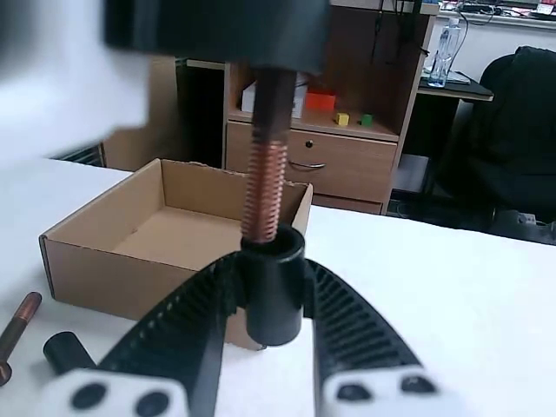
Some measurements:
Query: Find the depth of the loose black sleeve @ column 69, row 351.
Result: About 0.215m.
Query: From where the camera is, is the point at column 504, row 159 the more distant one compared to the point at column 335, row 343?
Result: Yep.
Query: Which of the two, the point at column 515, row 268 or the point at column 197, row 313, is further from the camera?
Result: The point at column 515, row 268.
Query: Looking at this photo, what's the depth of the point at column 250, row 392?
Result: About 0.225m.
Query: Camera distance of the point at column 495, row 122?
Result: About 1.788m.
Query: How much distance separates the camera from the point at column 250, row 218?
Result: About 0.112m.
Query: Any idea how far the loose black sleeve @ column 69, row 351 is from the point at column 197, row 313?
Result: About 0.158m.
